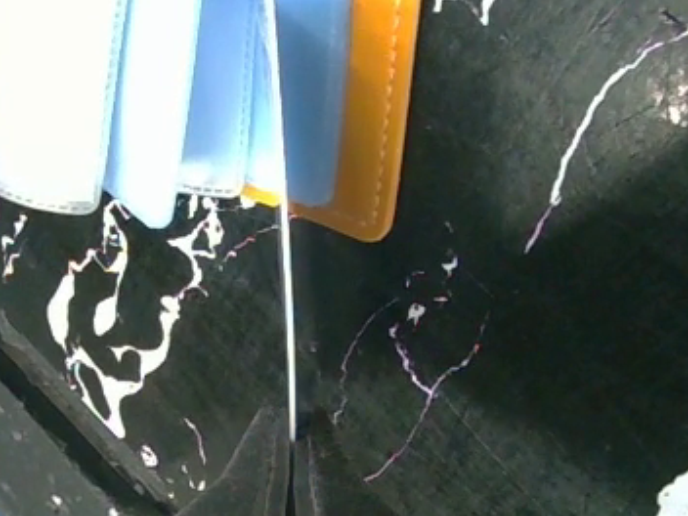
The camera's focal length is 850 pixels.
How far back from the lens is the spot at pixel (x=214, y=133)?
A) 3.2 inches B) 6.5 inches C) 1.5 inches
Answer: B
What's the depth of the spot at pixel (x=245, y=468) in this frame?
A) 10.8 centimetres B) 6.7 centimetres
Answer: A
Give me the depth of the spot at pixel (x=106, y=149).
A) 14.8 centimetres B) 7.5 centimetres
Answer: A
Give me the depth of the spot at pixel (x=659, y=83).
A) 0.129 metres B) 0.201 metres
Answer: A
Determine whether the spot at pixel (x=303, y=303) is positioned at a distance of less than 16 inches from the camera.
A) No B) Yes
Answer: B
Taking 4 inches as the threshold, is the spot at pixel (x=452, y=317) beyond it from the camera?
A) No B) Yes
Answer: B
